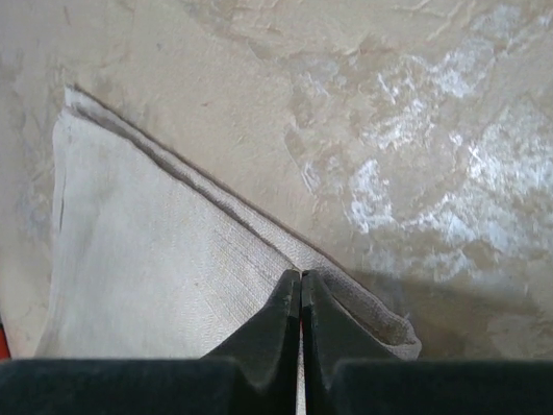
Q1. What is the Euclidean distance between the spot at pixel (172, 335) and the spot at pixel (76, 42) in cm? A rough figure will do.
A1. about 18 cm

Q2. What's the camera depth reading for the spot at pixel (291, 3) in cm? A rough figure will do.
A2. about 15 cm

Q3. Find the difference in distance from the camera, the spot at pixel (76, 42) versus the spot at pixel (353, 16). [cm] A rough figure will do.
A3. about 14 cm

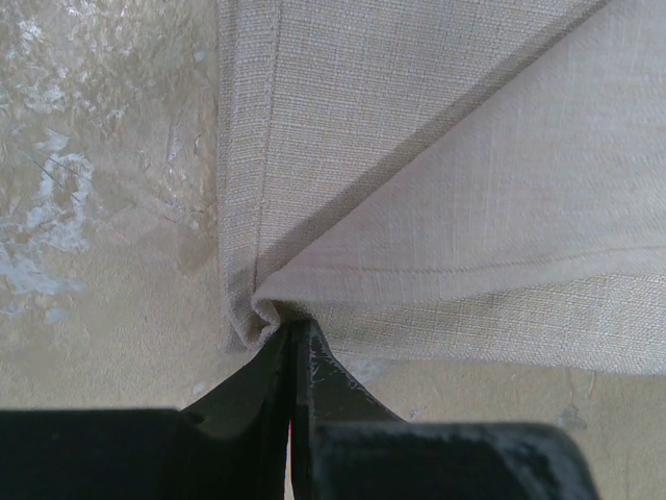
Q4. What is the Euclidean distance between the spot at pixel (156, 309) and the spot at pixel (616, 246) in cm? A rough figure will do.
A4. about 15 cm

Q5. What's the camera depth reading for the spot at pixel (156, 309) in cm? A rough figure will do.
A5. about 14 cm

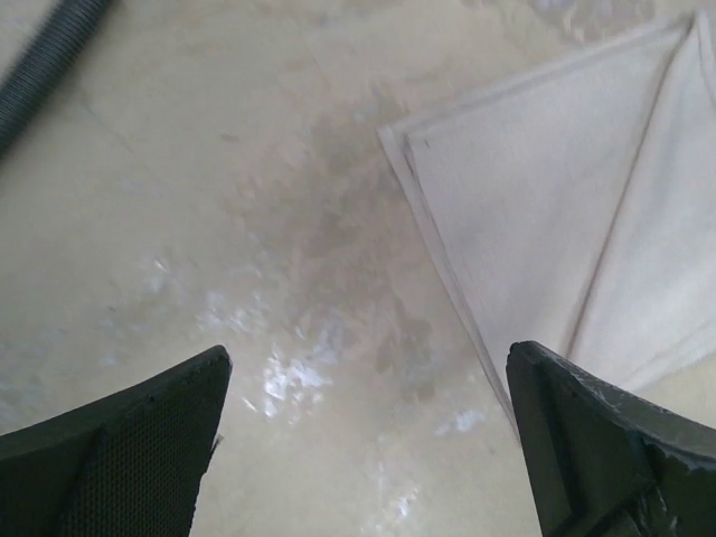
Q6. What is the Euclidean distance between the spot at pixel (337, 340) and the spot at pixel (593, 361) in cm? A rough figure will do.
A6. about 19 cm

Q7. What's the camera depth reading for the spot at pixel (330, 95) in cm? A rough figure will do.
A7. about 34 cm

